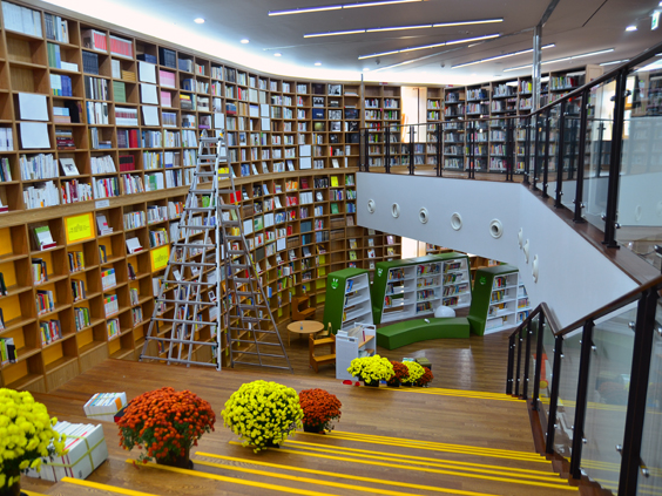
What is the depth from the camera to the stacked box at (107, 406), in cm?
428.1
